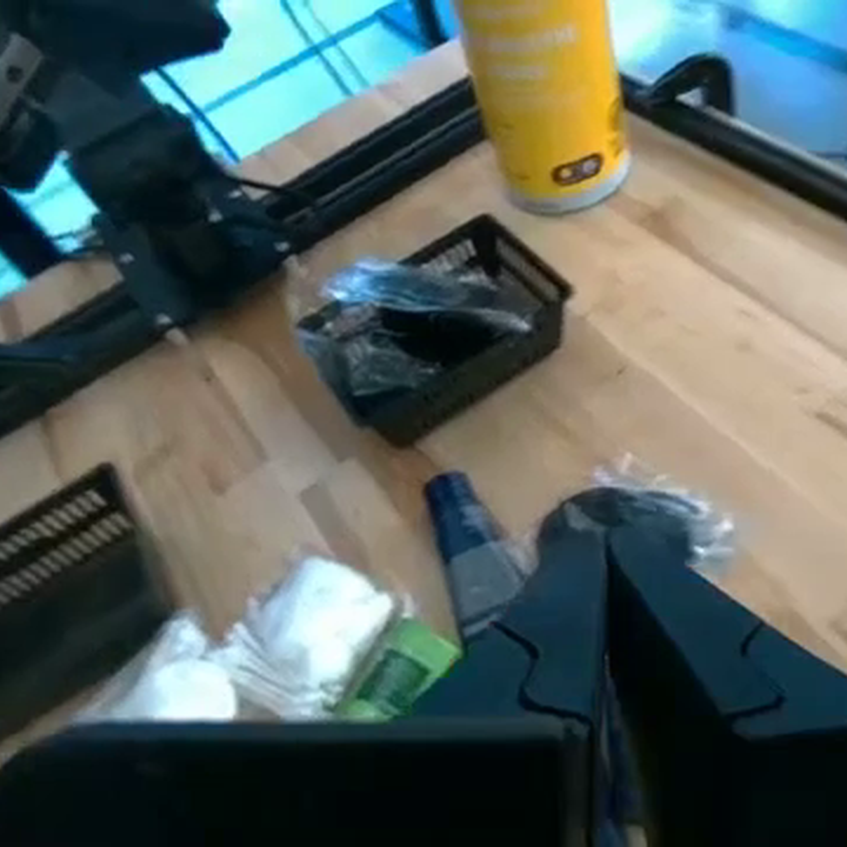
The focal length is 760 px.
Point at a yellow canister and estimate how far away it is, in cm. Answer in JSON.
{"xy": [537, 43], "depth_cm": 49.4}
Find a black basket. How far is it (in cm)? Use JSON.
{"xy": [36, 610], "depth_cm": 47.2}
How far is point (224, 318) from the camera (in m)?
0.615
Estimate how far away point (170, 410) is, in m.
0.563
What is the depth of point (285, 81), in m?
2.846
